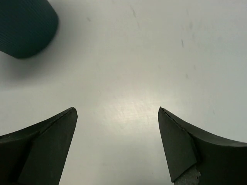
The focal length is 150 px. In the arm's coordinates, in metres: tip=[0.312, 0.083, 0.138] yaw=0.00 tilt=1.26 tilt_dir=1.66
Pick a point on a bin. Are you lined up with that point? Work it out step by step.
Bin: at (27, 27)
Spot straight below the gripper: (138, 128)
Gap right in the image ≈ -0.208 m
Gap up in the image ≈ 0.196 m
Image right, in the arm's axes = (cos(yaw), sin(yaw)) = (cos(0.00), sin(0.00)) = (1.000, 0.000)
Image up, in the arm's axes = (-sin(yaw), cos(yaw)) = (0.000, 1.000)
Move = gap right * image right + gap up * image up = -0.208 * (1.000, 0.000) + 0.196 * (0.000, 1.000) = (-0.208, 0.196) m
New position = tip + move = (0.312, 0.083) + (-0.208, 0.196) = (0.104, 0.279) m
Distance to move = sqrt((-0.208)^2 + 0.196^2) = 0.286 m
Lined up (within 0.02 m)? 0.286 >= 0.02, so no
